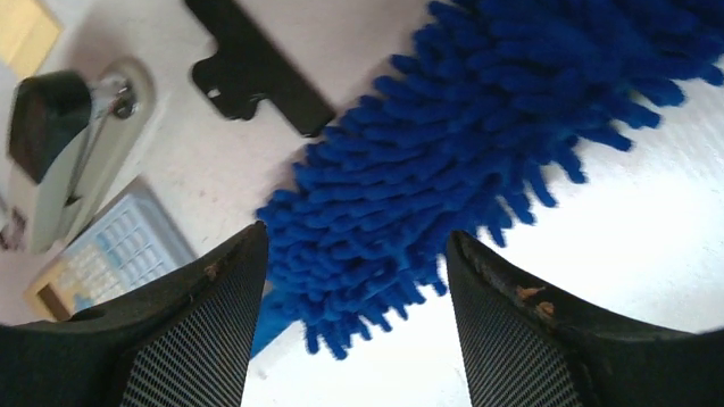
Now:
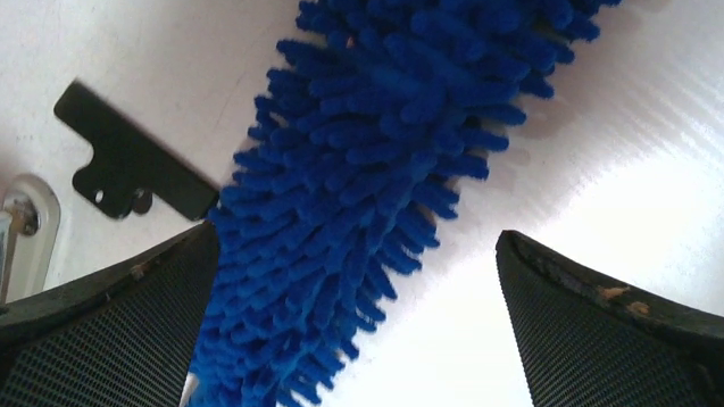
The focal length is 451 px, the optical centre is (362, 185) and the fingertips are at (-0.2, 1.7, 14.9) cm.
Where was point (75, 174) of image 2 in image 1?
[195, 65]
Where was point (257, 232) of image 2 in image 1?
[387, 157]
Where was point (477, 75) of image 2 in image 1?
[660, 49]
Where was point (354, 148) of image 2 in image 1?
[523, 94]
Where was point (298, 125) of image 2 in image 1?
[467, 61]
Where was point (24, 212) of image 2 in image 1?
[121, 94]
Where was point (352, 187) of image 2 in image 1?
[507, 131]
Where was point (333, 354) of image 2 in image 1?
[418, 287]
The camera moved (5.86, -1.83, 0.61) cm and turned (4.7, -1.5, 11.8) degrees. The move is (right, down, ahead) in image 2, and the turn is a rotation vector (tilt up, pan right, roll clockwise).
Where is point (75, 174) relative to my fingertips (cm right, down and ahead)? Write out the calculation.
In image 1: (195, 65)
Lens distortion: small
Without the rotation = (195, 65) rotated by (-4.7, 1.5, -11.8) degrees = (194, 139)
Parallax in x = 194 - 75 = 119 px
Pixels from centre = 194 - 362 = -168 px
Depth = (focal length * move right - pixels from centre * move ahead) / parallax = (451 * 5.86 - (-168) * 0.61) / 119 = (2642.86 - (-102.48)) / 119 = 2745.34 / 119 = 23.1 cm
Right of the camera ≈ -14.9 cm
Down from the camera ≈ -0.6 cm
Offset = (right, down, depth) - fingertips = (-14.9, -0.6, 23.1) - (-0.2, 1.7, 14.9) = (-14.7, -2.3, 8.2) cm
Between the fingers? no
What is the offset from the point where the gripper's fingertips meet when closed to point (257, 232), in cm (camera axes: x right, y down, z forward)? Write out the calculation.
In image 1: (387, 157)
Lens distortion: small
Without the rotation = (387, 157) rotated by (-4.7, 1.5, -11.8) degrees = (396, 188)
Parallax in x = 396 - 257 = 139 px
Pixels from centre = 396 - 362 = 34 px
Depth = (focal length * move right - pixels from centre * move ahead) / parallax = (451 * 5.86 - 34 * 0.61) / 139 = (2642.86 - 20.74) / 139 = 2622.12 / 139 = 18.9 cm
Right of the camera = (x - centre x) * depth / focal length = (257 - 362) * 18.9 / 451 = -4.4 cm
Down from the camera = (y - centre y) * depth / focal length = (232 - 185) * 18.9 / 451 = 2.0 cm
Offset = (right, down, depth) - fingertips = (-4.4, 2.0, 18.9) - (-0.2, 1.7, 14.9) = (-4.2, 0.3, 4.0) cm
Between the fingers? no
